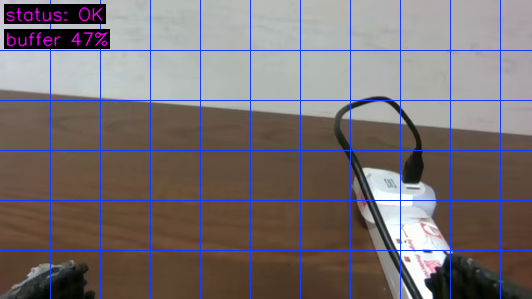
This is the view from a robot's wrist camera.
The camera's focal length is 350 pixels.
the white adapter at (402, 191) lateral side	Right.
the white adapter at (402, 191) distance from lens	36 centimetres.
